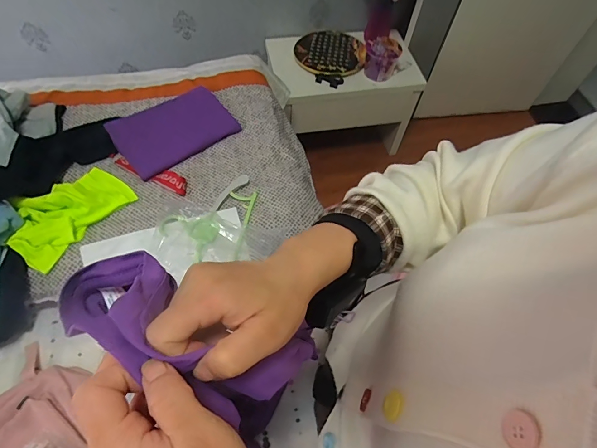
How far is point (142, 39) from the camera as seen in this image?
1.414 meters

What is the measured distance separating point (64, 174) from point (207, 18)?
909mm

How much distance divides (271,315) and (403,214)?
145 millimetres

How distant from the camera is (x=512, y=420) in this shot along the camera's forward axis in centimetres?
16.4

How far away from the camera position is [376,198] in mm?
292

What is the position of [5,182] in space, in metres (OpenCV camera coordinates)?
(-0.581, -0.082, 0.717)

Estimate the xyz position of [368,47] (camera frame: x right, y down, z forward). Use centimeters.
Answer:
(26.4, -66.4, 136.2)

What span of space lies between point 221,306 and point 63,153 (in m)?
0.833

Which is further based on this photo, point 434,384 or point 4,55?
point 4,55

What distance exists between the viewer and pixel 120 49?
4.738 ft

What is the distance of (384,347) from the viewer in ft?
0.863

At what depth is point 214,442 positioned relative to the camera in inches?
6.36

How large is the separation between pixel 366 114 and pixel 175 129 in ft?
3.009

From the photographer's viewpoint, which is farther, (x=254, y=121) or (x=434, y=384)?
(x=254, y=121)

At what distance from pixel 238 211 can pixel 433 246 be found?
52.6 cm

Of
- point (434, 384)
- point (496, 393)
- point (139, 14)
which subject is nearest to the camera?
point (496, 393)

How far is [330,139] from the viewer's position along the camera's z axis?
164.7 cm

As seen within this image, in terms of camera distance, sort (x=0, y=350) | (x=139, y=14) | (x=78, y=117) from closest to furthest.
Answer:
(x=0, y=350), (x=78, y=117), (x=139, y=14)

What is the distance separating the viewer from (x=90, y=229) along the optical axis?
29.61 inches

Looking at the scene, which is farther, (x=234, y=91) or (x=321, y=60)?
(x=321, y=60)

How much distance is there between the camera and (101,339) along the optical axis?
0.621 ft

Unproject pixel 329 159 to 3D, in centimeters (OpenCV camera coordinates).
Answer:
(15.1, -31.9, 178.6)

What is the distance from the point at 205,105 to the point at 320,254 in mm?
764
